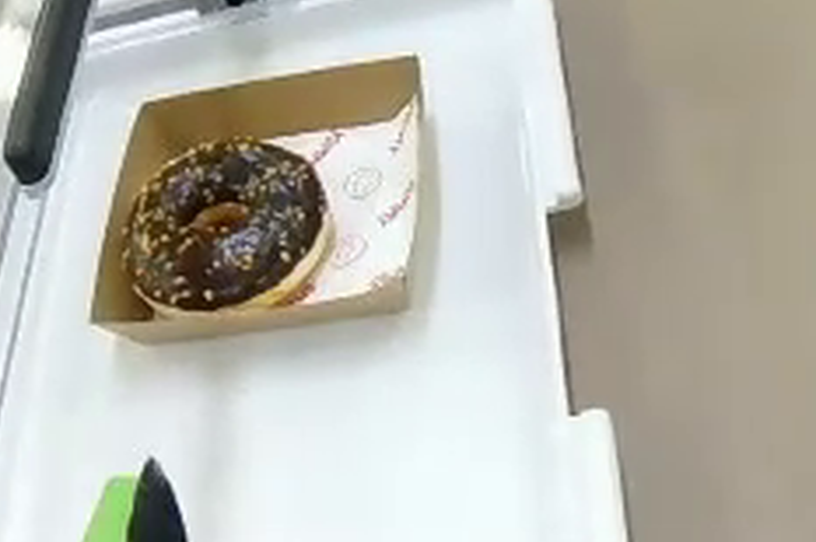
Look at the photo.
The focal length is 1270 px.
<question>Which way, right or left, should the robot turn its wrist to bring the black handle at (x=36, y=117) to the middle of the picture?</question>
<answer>left</answer>
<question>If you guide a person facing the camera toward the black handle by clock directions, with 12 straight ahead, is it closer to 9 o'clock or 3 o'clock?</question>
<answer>3 o'clock</answer>
